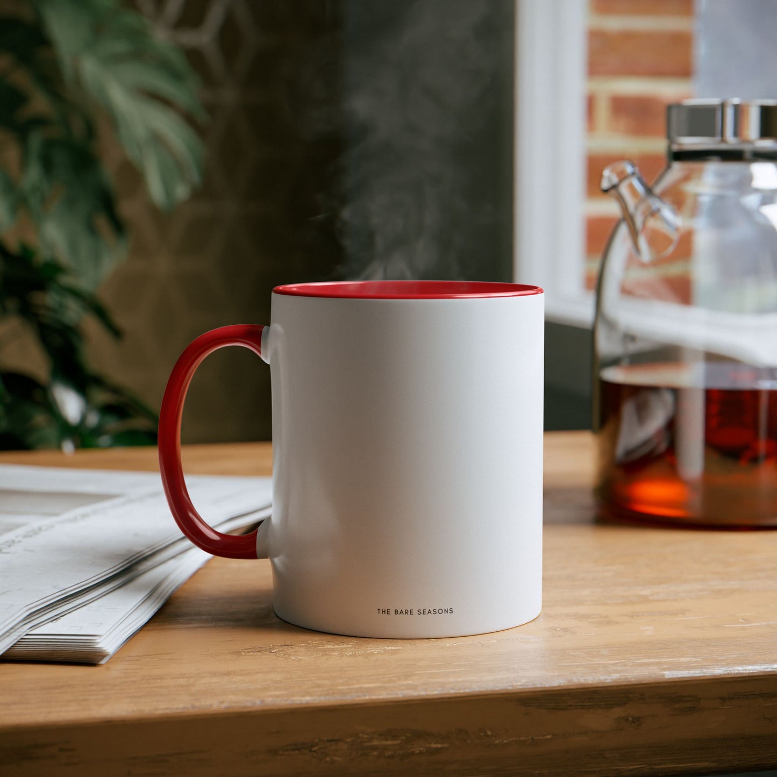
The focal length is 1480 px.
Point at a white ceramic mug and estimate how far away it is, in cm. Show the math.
Position in the image: (392, 455)
Edge pixels: (373, 284), (411, 635)
Size in the image = √((411 - 373)² + (635 - 284)²) = 353 px
Actual size ≈ 10.0 cm
Depth = focal length · actual size / size in the image = 1480 · 10.0 / 353 = 41.9 cm
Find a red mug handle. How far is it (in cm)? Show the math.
Position in the image: (175, 441)
Edge pixels: (198, 546), (205, 333)
Size in the image = √((205 - 198)² + (546 - 333)²) = 213 px
Actual size ≈ 6.4 cm
Depth = focal length · actual size / size in the image = 1480 · 6.4 / 213 = 44.5 cm
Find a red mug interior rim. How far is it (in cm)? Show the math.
Position in the image: (408, 290)
Edge pixels: (272, 290), (543, 292)
Size in the image = √((543 - 272)² + (292 - 290)²) = 271 px
Actual size ≈ 8.4 cm
Depth = focal length · actual size / size in the image = 1480 · 8.4 / 271 = 45.9 cm
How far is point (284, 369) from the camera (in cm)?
42.6
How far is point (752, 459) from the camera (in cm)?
52.7
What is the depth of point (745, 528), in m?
0.536
